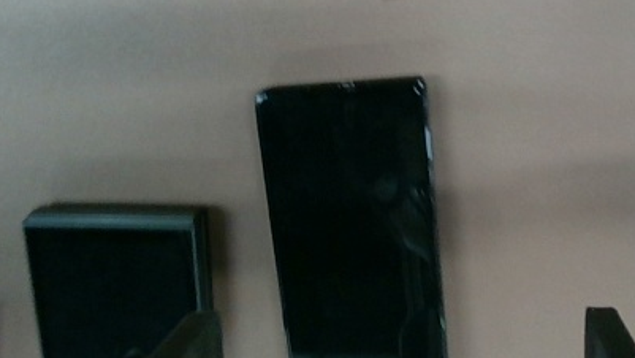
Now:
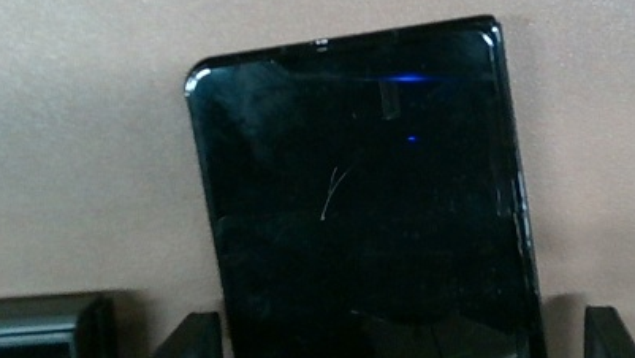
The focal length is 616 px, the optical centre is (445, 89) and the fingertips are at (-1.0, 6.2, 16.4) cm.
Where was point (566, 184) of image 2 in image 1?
[462, 170]
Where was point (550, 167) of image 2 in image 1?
[453, 160]
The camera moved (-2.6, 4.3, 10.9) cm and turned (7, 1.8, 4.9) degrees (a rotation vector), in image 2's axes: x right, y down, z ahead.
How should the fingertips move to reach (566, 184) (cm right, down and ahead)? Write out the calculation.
Match in image 1: (462, 170)
Lens distortion: small
With the camera's turn undone = (462, 170) rotated by (-7, -1.8, -4.9) degrees = (453, 247)
Disparity in x = 453 − 566 = -113 px
Pixels from centre = 453 − 445 = 8 px
Depth = (focal length × move right − pixels from centre × move ahead) ÷ disparity = (616 × (-2.6) − 8 × 10.9) ÷ (-113) = (-1601.6 − 87.2) ÷ (-113) = -1688.8 ÷ (-113) = 14.9 cm
Right of the camera = (x − centre x) × depth ÷ focal length = (566 − 445) × 14.9 ÷ 616 = 2.9 cm
Down from the camera = (y − centre y) × depth ÷ focal length = (184 − 89) × 14.9 ÷ 616 = 2.3 cm
From the fingertips = (right, down, depth) − fingertips = (2.9, 2.3, 14.9) − (-1.0, 6.2, 16.4) = (3.9, -3.9, -1.5) cm
Between the fingers? no
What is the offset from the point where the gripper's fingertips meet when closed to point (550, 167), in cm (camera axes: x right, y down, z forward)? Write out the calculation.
Match in image 1: (453, 160)
Lens distortion: small
With the camera's turn undone = (453, 160) rotated by (-7, -1.8, -4.9) degrees = (443, 238)
Disparity in x = 443 − 550 = -107 px
Pixels from centre = 443 − 445 = -2 px
Depth = (focal length × move right − pixels from centre × move ahead) ÷ disparity = (616 × (-2.6) − (-2) × 10.9) ÷ (-107) = (-1601.6 − (-21.8)) ÷ (-107) = -1579.8 ÷ (-107) = 14.8 cm
Right of the camera = (x − centre x) × depth ÷ focal length = (550 − 445) × 14.8 ÷ 616 = 2.5 cm
Down from the camera = (y − centre y) × depth ÷ focal length = (167 − 89) × 14.8 ÷ 616 = 1.9 cm
From the fingertips = (right, down, depth) − fingertips = (2.5, 1.9, 14.8) − (-1.0, 6.2, 16.4) = (3.5, -4.3, -1.6) cm
Between the fingers? no
